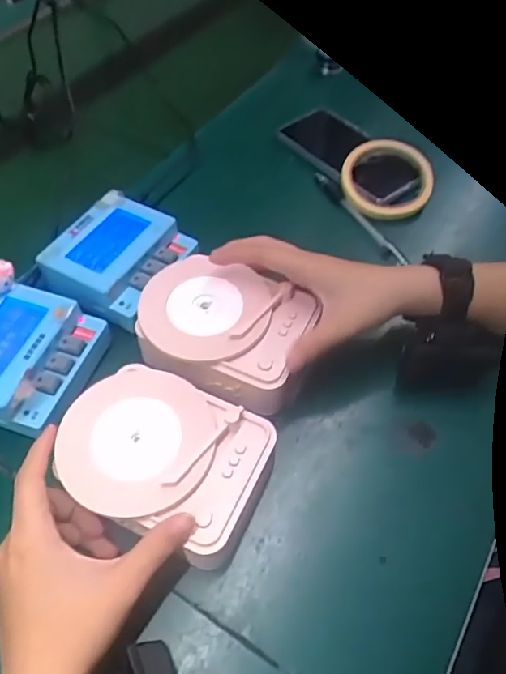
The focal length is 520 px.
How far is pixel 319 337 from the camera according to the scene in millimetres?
372

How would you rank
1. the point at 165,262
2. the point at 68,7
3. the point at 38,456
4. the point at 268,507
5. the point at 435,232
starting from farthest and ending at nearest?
the point at 68,7 → the point at 435,232 → the point at 165,262 → the point at 268,507 → the point at 38,456

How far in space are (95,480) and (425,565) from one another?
22.1cm

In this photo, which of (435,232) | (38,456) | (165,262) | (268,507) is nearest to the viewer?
(38,456)

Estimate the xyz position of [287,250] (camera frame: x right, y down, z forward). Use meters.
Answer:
(0.027, -0.067, 0.404)

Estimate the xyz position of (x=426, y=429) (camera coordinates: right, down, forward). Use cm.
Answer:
(13.2, 7.1, 39.8)

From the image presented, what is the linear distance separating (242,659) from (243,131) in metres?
0.589

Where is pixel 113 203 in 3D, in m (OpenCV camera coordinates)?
(-0.128, -0.122, 0.479)

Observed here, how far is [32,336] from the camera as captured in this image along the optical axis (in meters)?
0.393

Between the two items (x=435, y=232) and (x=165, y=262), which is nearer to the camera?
(x=165, y=262)

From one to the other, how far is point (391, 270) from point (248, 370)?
13.3 centimetres

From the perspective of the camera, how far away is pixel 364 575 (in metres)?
0.344

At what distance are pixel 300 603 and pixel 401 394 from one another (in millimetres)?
168

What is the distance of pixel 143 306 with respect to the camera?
40.4cm

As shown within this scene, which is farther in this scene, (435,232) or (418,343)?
(435,232)

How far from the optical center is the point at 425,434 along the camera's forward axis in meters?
0.397

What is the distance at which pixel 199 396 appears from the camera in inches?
14.45

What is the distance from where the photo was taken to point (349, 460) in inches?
15.38

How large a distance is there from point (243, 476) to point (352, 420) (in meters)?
0.113

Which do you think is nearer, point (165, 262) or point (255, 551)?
point (255, 551)

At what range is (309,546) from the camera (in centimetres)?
35.3

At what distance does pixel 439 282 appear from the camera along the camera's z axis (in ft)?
1.282

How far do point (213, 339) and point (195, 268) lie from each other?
73 mm
